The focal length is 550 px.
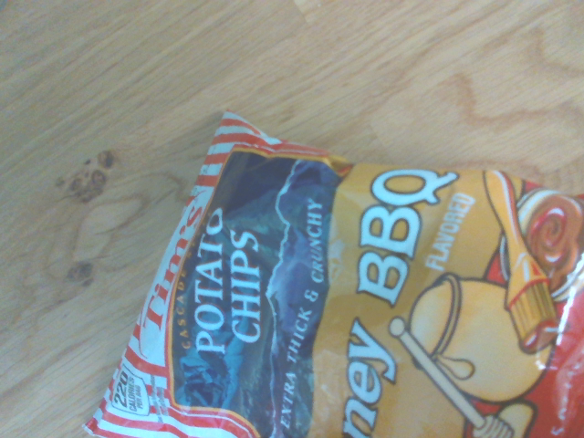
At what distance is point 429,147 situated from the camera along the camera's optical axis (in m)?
0.251

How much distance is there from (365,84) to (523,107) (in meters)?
0.070

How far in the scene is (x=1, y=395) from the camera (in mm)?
272

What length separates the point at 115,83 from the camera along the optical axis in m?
0.257

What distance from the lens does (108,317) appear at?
26.5cm

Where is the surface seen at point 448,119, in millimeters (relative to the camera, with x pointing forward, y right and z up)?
(250, 70, 42)

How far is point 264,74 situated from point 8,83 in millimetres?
119

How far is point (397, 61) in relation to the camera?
9.86 inches

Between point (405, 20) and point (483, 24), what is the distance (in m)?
0.034

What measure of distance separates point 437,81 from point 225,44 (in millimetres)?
97

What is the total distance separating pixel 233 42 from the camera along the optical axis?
0.832 ft

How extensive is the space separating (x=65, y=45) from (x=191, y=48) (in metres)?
0.058

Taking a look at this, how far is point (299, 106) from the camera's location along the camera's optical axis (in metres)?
0.255

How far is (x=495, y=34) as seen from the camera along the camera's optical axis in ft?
0.809

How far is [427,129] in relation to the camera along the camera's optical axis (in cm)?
25.1

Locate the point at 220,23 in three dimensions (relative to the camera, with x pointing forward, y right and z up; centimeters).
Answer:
(25.3, -3.3, 8.7)

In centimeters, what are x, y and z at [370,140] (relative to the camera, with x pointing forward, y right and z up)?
(25.3, 3.5, 3.3)

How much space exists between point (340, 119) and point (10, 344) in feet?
0.628
